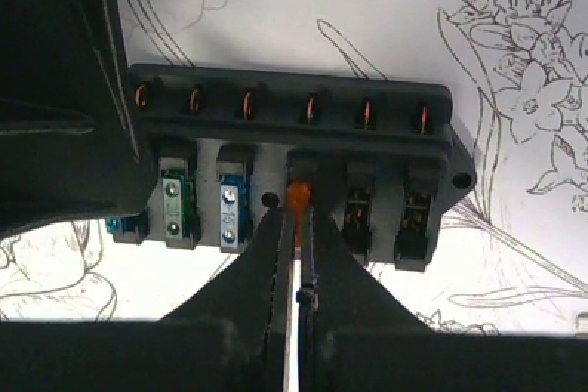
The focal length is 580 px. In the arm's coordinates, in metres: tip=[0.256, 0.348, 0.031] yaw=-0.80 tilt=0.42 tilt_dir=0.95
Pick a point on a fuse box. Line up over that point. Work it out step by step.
Fuse box: pixel (292, 147)
Spot straight below the gripper: (294, 157)
Offset right in the picture: about 0.003 m
Offset up in the picture: about 0.017 m
Picture right, in the arm's axes = (cos(yaw), sin(yaw)) = (cos(-0.80), sin(-0.80)) = (0.697, -0.717)
Picture up, in the arm's axes = (-sin(yaw), cos(yaw)) = (0.717, 0.697)
Move = offset right * picture right + offset up * picture up = 0.003 * (0.697, -0.717) + 0.017 * (0.717, 0.697) = (0.014, 0.010) m
Target = tip + move = (0.256, 0.348) + (0.014, 0.010) = (0.270, 0.358) m
Length of the move = sqrt(0.014^2 + 0.010^2) = 0.017 m
Lined up before moving (within 0.02 m)? 0.017 < 0.02, so yes
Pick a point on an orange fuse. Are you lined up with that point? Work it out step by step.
Orange fuse: pixel (299, 194)
Spot straight below the gripper: (294, 157)
Offset right in the picture: about 0.005 m
Offset up in the picture: about 0.006 m (as if seen from straight overhead; perspective puts the point's pixel below the landing spot)
Picture right, in the arm's axes = (cos(yaw), sin(yaw)) = (cos(-0.80), sin(-0.80)) = (0.697, -0.717)
Picture up, in the arm's axes = (-sin(yaw), cos(yaw)) = (0.717, 0.697)
Move = offset right * picture right + offset up * picture up = 0.005 * (0.697, -0.717) + 0.006 * (0.717, 0.697) = (0.008, 0.001) m
Target = tip + move = (0.256, 0.348) + (0.008, 0.001) = (0.264, 0.349) m
Length of the move = sqrt(0.008^2 + 0.001^2) = 0.008 m
Lined up (within 0.02 m)? 0.008 < 0.02, so yes
